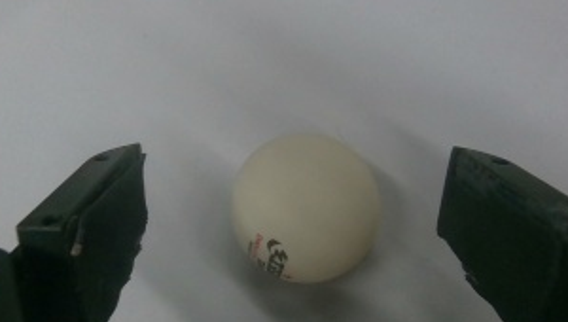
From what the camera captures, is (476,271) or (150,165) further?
(150,165)

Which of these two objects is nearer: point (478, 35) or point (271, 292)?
point (271, 292)

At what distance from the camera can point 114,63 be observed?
160 millimetres

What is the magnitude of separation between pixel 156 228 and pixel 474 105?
0.117 m

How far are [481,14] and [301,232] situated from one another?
0.399ft

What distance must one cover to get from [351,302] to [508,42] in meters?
0.111

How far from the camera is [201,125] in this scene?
0.487 ft

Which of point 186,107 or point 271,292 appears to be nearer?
point 271,292

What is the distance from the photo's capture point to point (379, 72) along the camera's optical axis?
0.507 feet

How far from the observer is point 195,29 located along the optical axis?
0.542 ft

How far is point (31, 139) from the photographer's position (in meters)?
0.148

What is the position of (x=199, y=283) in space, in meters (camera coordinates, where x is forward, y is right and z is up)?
(0.128, -0.027, -0.038)

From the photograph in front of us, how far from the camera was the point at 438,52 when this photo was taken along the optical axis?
0.516ft

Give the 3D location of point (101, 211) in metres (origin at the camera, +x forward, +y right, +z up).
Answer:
(0.073, -0.033, -0.009)

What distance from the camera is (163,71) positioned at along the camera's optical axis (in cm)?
15.8

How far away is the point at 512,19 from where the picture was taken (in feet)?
0.530

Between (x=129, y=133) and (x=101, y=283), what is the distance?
8.6cm

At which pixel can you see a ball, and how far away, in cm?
(305, 207), 9.8 cm
